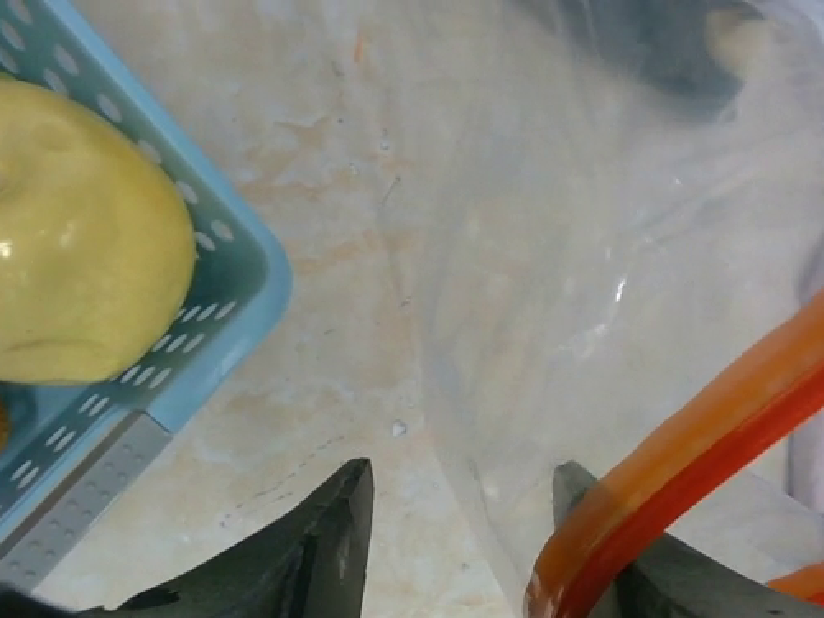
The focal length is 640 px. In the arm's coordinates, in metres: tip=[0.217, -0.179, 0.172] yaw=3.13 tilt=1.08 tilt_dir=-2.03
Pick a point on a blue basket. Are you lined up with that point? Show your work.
Blue basket: pixel (0, 525)
Spot straight below the gripper: (232, 456)
Gap right in the image ≈ -0.084 m
Gap up in the image ≈ -0.015 m
Image right, in the arm's axes = (cos(yaw), sin(yaw)) = (cos(3.13), sin(3.13)) = (-1.000, 0.012)
Image up, in the arm's axes = (-sin(yaw), cos(yaw)) = (-0.012, -1.000)
Move = gap right * image right + gap up * image up = -0.084 * (-1.000, 0.012) + (-0.015) * (-0.012, -1.000) = (0.084, 0.014) m
Goal = tip + move = (0.217, -0.179) + (0.084, 0.014) = (0.301, -0.165) m
Distance to move = sqrt(0.084^2 + 0.014^2) = 0.085 m
Lined up (within 0.02 m)? 0.085 >= 0.02, so no
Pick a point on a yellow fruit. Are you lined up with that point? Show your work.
Yellow fruit: pixel (60, 234)
Spot straight below the gripper: (232, 456)
Gap right in the image ≈ -0.077 m
Gap up in the image ≈ 0.056 m
Image right, in the arm's axes = (cos(yaw), sin(yaw)) = (cos(3.13), sin(3.13)) = (-1.000, 0.012)
Image up, in the arm's axes = (-sin(yaw), cos(yaw)) = (-0.012, -1.000)
Move = gap right * image right + gap up * image up = -0.077 * (-1.000, 0.012) + 0.056 * (-0.012, -1.000) = (0.076, -0.057) m
Goal = tip + move = (0.217, -0.179) + (0.076, -0.057) = (0.293, -0.236) m
Distance to move = sqrt(0.076^2 + (-0.057)^2) = 0.095 m
Lined up (within 0.02 m)? 0.095 >= 0.02, so no
